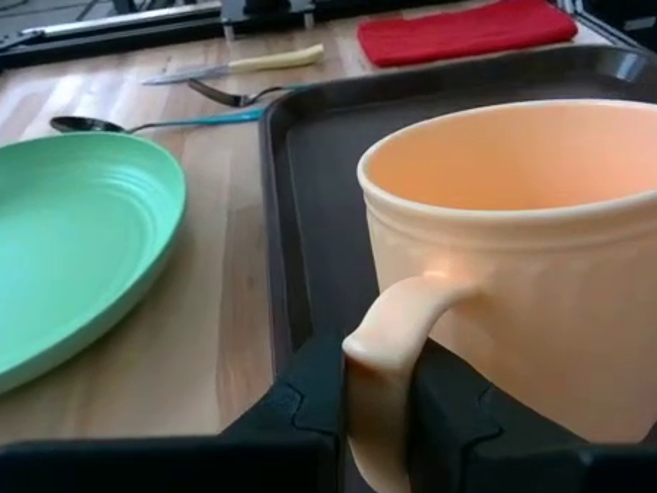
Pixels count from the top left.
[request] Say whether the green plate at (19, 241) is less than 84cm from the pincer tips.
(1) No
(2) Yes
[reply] (2)
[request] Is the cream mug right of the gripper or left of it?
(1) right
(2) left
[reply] (1)
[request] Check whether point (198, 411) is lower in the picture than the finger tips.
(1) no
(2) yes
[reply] (2)
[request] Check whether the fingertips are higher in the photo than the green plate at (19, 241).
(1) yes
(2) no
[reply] (2)
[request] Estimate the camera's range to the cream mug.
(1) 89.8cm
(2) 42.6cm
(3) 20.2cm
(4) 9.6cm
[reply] (4)
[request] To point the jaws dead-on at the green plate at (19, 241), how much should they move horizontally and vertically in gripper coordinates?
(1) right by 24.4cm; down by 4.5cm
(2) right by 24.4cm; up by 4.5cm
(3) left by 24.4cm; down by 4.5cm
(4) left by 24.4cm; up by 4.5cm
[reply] (3)
